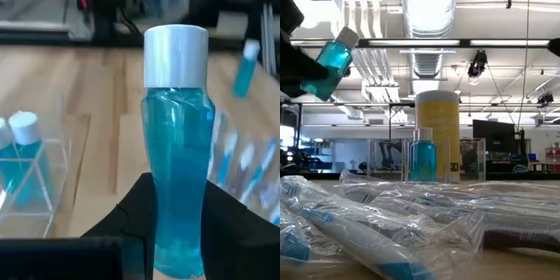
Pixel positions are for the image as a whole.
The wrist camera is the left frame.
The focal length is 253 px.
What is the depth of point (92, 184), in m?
0.302
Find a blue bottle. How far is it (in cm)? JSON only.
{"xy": [176, 194], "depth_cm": 8.9}
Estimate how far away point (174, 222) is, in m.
0.092
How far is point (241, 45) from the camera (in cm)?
67.2
